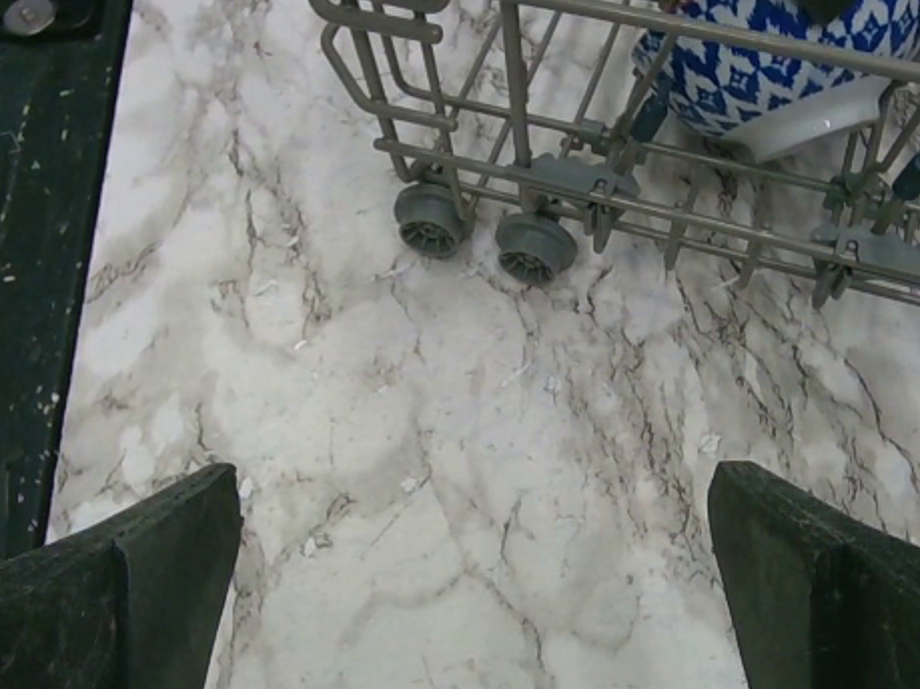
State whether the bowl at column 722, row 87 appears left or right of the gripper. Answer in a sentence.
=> In the photo, the bowl at column 722, row 87 is found to the right of the gripper.
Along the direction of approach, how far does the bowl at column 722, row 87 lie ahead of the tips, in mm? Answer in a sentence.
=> The gripper's remaining advance to be level with the bowl at column 722, row 87 is 185mm.
